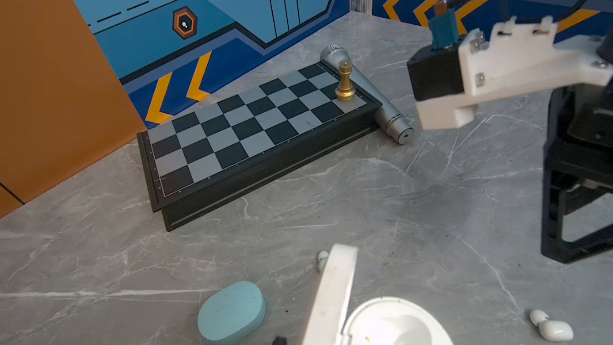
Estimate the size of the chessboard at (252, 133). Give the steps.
Actual span ≈ 27.8 cm
Edges: (147, 185), (335, 94)
Span in pixels = √((335 − 147)² + (185 − 94)²) = 209 px
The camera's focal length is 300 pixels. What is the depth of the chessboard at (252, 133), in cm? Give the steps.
Depth = focal length × actual span ÷ span in pixels = 300 × 27.8 ÷ 209 = 39.9 cm
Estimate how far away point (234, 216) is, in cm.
36.3
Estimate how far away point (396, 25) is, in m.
0.647
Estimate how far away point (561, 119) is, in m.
0.152
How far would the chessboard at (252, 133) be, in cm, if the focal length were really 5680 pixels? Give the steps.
Depth = focal length × actual span ÷ span in pixels = 5680 × 27.8 ÷ 209 = 755.5 cm
